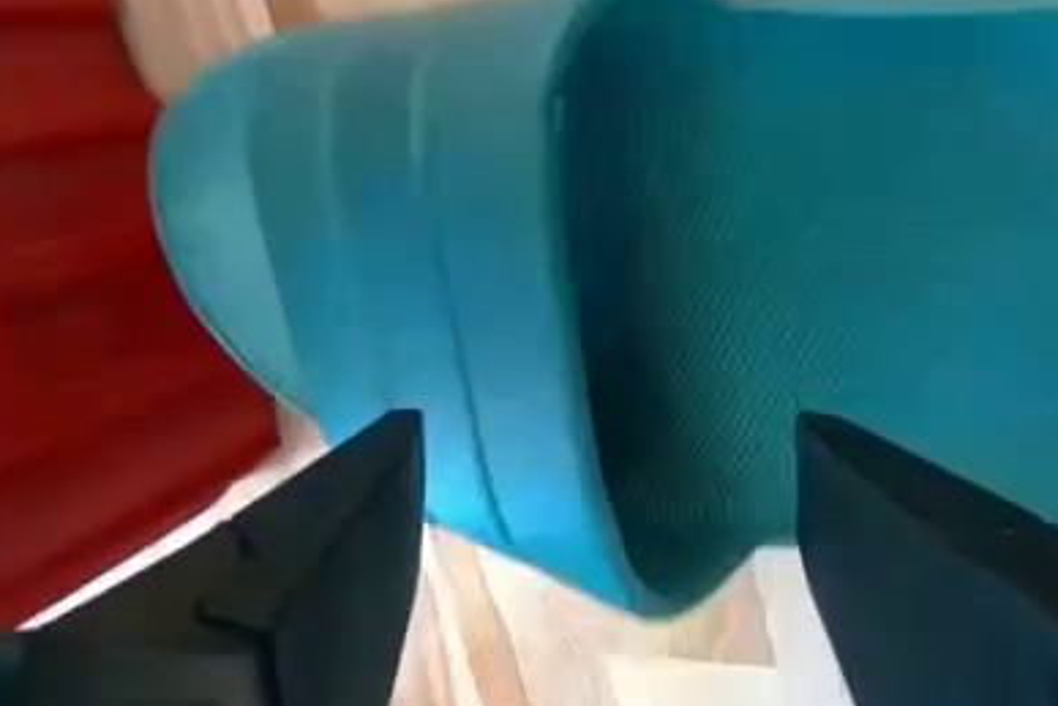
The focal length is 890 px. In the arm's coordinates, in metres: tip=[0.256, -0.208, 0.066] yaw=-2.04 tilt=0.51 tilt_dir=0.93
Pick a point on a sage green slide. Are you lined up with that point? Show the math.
Sage green slide: pixel (756, 213)
Going straight down, the gripper lands at: (757, 334)
Error right in the picture: about -0.002 m
Error up in the picture: about 0.021 m
Picture right, in the arm's axes = (cos(yaw), sin(yaw)) = (cos(-2.04), sin(-2.04)) = (-0.452, -0.892)
Picture up, in the arm's axes = (-sin(yaw), cos(yaw)) = (0.892, -0.452)
Move = error right * picture right + error up * picture up = -0.002 * (-0.452, -0.892) + 0.021 * (0.892, -0.452) = (0.020, -0.008) m
Target = tip + move = (0.256, -0.208) + (0.020, -0.008) = (0.276, -0.216) m
Length of the move = sqrt(0.020^2 + (-0.008)^2) = 0.022 m
Lined up (within 0.02 m)? 0.022 >= 0.02, so no
